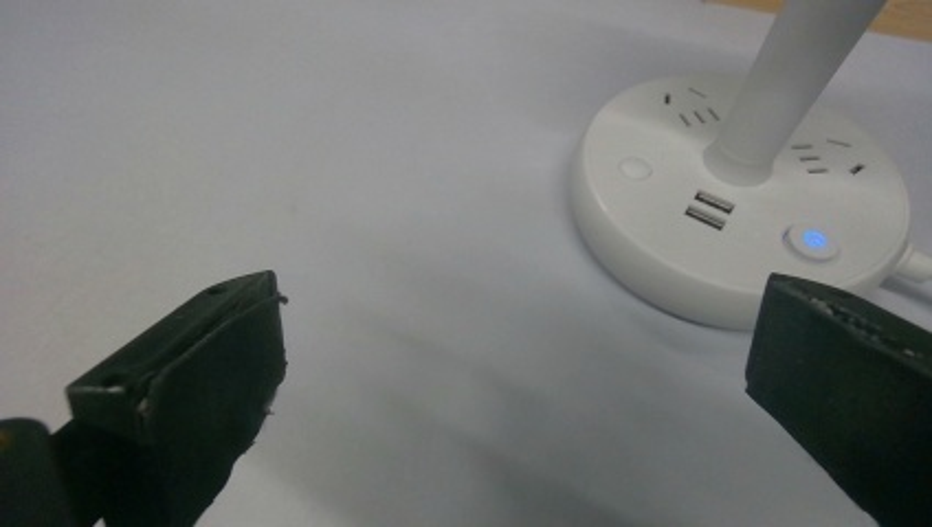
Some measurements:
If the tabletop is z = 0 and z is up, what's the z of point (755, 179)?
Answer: 0.033 meters
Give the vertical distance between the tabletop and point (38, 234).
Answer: 0.000 meters
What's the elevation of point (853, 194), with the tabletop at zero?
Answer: 0.030 meters
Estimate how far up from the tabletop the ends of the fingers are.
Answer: 0.066 meters
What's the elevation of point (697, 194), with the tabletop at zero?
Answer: 0.030 meters
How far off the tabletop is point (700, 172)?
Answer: 0.030 meters
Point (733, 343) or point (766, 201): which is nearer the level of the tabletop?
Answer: point (733, 343)
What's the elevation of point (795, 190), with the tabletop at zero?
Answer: 0.030 meters
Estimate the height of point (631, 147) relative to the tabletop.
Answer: 0.030 meters
